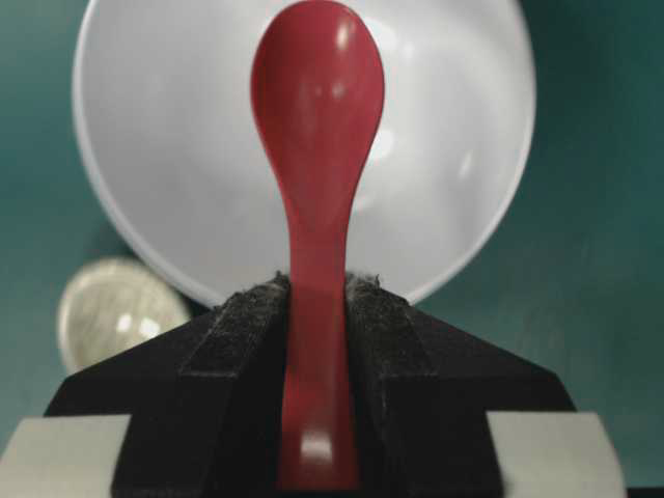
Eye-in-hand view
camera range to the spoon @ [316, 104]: 16.7 centimeters
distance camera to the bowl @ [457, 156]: 24.6 centimeters
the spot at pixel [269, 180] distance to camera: 27.2 centimeters
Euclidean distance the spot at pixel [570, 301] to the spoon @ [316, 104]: 17.0 centimeters
